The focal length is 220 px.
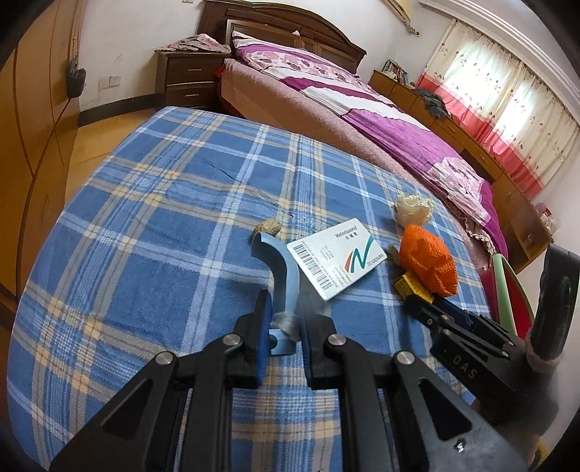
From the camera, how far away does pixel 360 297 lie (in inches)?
7.01

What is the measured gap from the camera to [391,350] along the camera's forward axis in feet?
0.50

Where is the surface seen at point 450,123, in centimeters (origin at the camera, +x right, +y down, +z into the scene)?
(214.1, -152.6, 204.5)

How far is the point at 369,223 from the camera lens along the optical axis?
0.25 meters

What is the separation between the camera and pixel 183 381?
6.1 cm

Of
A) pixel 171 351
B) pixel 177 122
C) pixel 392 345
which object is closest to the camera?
pixel 171 351

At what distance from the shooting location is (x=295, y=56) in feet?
4.49

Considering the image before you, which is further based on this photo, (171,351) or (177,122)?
(177,122)

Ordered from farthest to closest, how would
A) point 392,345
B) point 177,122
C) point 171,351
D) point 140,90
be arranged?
point 140,90
point 177,122
point 392,345
point 171,351

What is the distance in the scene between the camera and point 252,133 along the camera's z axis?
28.5cm

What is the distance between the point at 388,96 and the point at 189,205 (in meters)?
3.48

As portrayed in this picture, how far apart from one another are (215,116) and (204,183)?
166mm

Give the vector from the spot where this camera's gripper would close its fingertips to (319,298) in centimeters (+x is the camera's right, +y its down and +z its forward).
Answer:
(2.1, 0.4, 1.3)

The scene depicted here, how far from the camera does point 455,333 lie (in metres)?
0.12

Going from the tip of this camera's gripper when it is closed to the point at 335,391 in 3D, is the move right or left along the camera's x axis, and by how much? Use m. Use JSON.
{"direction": "right", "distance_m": 0.032}

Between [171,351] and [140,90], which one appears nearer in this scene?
[171,351]

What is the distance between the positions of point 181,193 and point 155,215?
3.3cm

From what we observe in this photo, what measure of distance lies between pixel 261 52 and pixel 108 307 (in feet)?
5.71

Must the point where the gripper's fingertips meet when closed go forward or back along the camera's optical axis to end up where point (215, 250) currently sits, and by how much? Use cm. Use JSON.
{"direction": "forward", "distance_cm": 2.8}

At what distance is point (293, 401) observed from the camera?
11.1cm

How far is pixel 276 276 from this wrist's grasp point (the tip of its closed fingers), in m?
0.01

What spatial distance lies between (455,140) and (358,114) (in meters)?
2.38

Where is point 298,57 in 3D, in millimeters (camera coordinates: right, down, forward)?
(94, -1517, 1389)

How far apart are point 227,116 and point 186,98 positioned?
1.33m

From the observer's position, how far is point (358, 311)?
0.552 ft

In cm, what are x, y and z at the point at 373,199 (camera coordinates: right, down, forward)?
(11.6, -5.5, 28.4)

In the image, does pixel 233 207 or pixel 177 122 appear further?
pixel 177 122
